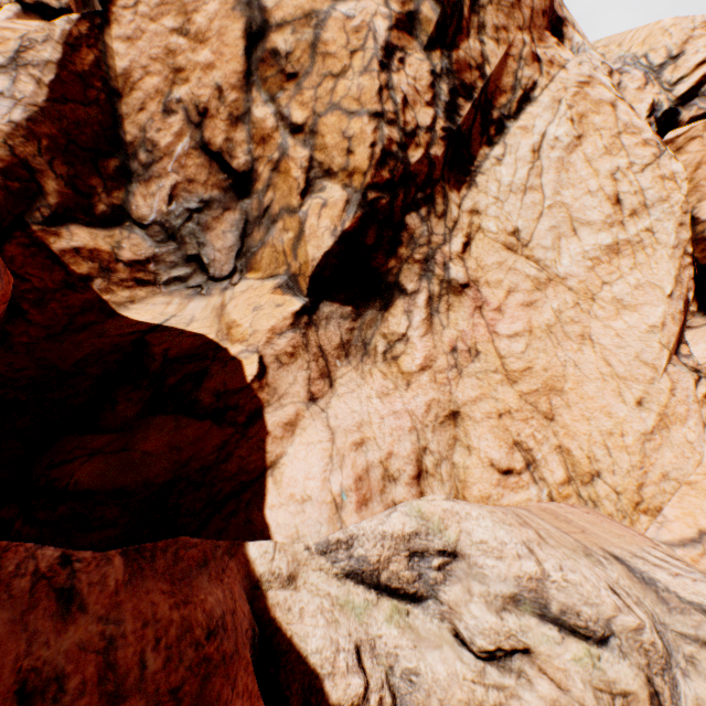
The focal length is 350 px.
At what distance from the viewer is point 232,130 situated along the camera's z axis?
11.6 meters

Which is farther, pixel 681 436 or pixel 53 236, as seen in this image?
pixel 681 436

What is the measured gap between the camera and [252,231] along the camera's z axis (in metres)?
12.3

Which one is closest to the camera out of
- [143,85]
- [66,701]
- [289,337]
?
[66,701]

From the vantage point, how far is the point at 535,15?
13.7m

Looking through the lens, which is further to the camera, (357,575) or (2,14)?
(2,14)

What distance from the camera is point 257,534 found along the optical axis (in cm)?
698

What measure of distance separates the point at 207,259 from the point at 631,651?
568 inches

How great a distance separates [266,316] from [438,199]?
270 inches

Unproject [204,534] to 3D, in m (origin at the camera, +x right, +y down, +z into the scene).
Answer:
(-2.85, 3.49, 6.79)

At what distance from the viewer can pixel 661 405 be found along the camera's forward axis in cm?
1115

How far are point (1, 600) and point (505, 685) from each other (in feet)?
22.3

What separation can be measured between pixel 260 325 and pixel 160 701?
7.86 m

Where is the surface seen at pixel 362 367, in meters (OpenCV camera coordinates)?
(0.31, 0.49, 11.59)

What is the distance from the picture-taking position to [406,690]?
225 inches

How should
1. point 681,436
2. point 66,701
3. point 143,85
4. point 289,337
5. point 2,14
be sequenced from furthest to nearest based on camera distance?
1. point 2,14
2. point 143,85
3. point 681,436
4. point 289,337
5. point 66,701

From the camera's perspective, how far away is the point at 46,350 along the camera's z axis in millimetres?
8969

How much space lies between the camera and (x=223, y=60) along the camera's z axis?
11484mm

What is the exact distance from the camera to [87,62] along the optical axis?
11.6 meters

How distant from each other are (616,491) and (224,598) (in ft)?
36.6

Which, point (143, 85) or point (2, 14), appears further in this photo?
point (2, 14)

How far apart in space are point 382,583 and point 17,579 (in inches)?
203

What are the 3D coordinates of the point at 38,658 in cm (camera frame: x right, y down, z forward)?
(-273, 264, 306)
